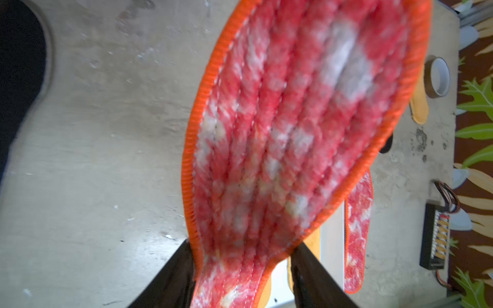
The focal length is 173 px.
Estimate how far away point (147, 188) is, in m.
0.208
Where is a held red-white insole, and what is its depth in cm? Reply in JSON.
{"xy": [288, 133], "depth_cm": 7.0}
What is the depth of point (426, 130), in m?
0.418
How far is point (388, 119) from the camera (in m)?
0.061
